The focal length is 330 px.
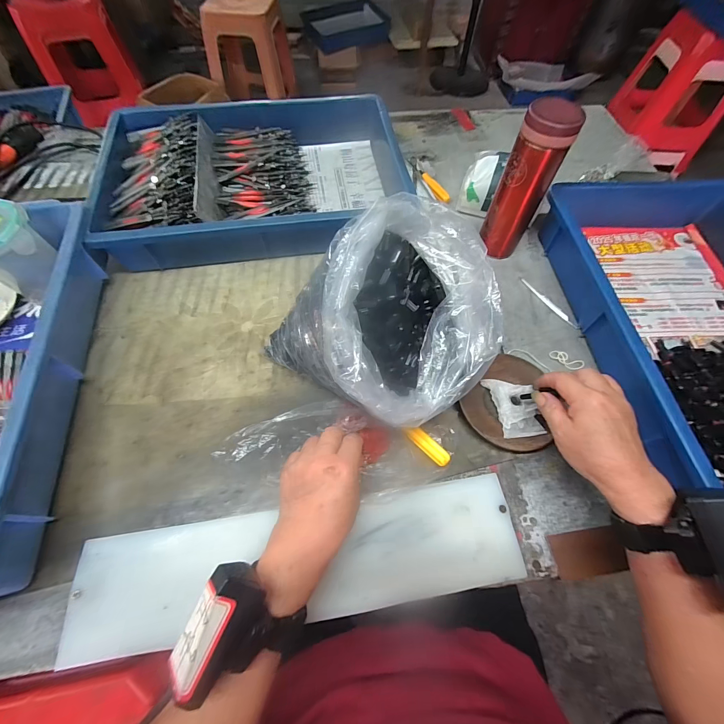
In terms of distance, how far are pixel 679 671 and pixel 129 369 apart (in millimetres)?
572

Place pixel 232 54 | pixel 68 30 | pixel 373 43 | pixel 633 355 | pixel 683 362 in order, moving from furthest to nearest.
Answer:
pixel 373 43 → pixel 232 54 → pixel 68 30 → pixel 683 362 → pixel 633 355

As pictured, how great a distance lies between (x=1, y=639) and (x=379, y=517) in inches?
13.19

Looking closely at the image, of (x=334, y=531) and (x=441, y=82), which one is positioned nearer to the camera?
(x=334, y=531)

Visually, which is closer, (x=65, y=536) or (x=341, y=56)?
(x=65, y=536)

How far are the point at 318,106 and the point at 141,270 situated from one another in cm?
39.8

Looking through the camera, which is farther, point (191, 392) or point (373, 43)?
point (373, 43)

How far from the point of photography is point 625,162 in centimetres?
54.3

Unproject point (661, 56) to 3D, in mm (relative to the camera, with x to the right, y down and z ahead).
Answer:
(1304, -1331, 1445)

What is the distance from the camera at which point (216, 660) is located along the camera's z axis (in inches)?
7.79

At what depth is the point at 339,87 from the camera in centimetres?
182.4

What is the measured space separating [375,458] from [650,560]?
234 mm

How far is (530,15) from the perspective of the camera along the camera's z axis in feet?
6.02

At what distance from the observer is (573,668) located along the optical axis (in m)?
0.78

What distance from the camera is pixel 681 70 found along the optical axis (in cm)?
139.1

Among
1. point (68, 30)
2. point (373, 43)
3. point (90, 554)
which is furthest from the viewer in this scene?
point (373, 43)

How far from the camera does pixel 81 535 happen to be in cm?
31.3

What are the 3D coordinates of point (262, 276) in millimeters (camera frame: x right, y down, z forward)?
(-142, -122, 475)

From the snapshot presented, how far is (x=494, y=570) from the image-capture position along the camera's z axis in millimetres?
305

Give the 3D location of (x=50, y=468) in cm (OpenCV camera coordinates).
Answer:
(-30.8, 10.6, 32.9)

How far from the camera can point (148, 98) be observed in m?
1.31

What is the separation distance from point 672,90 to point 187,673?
2345mm

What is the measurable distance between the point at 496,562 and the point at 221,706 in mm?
238
